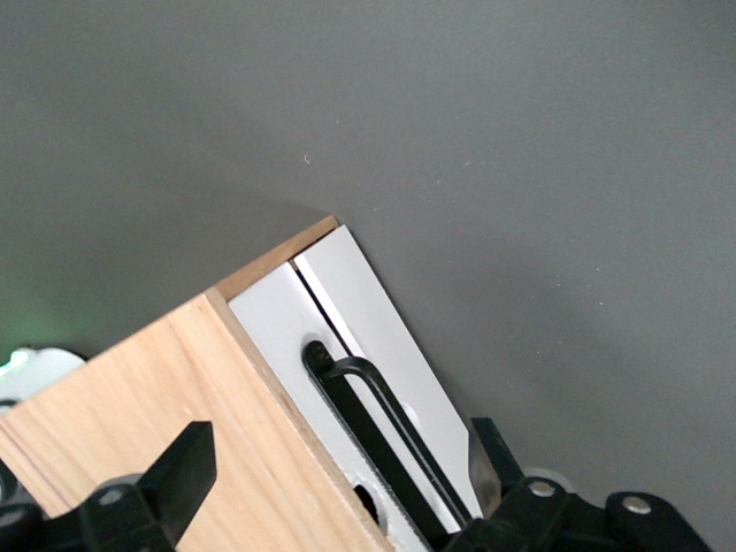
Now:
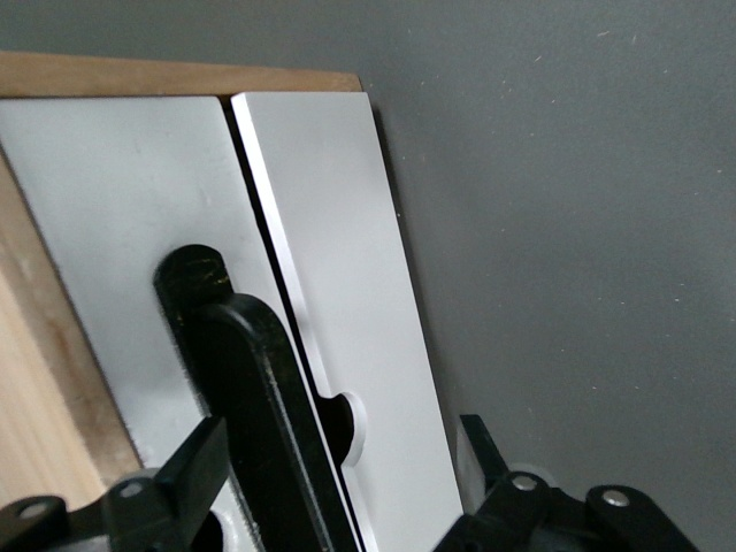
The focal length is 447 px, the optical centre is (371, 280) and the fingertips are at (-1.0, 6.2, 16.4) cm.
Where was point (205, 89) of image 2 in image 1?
[282, 259]
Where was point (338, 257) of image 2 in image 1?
[370, 326]
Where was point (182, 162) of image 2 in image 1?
[289, 301]
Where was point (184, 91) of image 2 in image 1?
[276, 264]
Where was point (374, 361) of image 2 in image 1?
[408, 383]
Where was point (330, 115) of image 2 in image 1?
[335, 247]
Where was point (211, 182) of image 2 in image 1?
[302, 307]
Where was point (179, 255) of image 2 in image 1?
[308, 348]
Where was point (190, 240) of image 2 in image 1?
[308, 340]
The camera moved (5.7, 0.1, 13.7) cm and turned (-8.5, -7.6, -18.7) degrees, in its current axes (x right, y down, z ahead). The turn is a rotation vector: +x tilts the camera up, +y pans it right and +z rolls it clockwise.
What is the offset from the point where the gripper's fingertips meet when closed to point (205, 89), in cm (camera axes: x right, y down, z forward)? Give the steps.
Match in image 1: (282, 259)
Lens distortion: small
Without the rotation = (282, 259) rotated by (8.5, 7.6, 18.7) degrees = (362, 175)
Parallax in x = 362 - 205 = 157 px
Pixels from centre = 362 - 371 = -9 px
Depth = (focal length × move right - pixels from centre × move ahead) / parallax = (447 × 5.7 - (-9) × 13.7) / 157 = (2547.9 - (-123.3)) / 157 = 2671.2 / 157 = 17.0 cm
Right of the camera ≈ -6.4 cm
Down from the camera ≈ -7.4 cm
From the fingertips = (right, down, depth) - fingertips = (-6.4, -7.4, 17.0) - (-1.0, 6.2, 16.4) = (-5.4, -13.6, 0.6) cm
Is that point where the fingertips would close? no
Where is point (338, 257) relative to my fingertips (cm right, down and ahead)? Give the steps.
Match in image 1: (370, 326)
Lens distortion: small
Without the rotation = (370, 326) rotated by (8.5, 7.6, 18.7) degrees = (425, 268)
Parallax in x = 425 - 338 = 87 px
Pixels from centre = 425 - 371 = 54 px
Depth = (focal length × move right - pixels from centre × move ahead) / parallax = (447 × 5.7 - 54 × 13.7) / 87 = (2547.9 - 739.8) / 87 = 1808.1 / 87 = 20.8 cm
Right of the camera = (x - centre x) × depth / focal length = (338 - 371) × 20.8 / 447 = -1.5 cm
Down from the camera = (y - centre y) × depth / focal length = (257 - 280) × 20.8 / 447 = -1.1 cm
From the fingertips = (right, down, depth) - fingertips = (-1.5, -1.1, 20.8) - (-1.0, 6.2, 16.4) = (-0.5, -7.3, 4.4) cm
Is that point where the fingertips would close? no
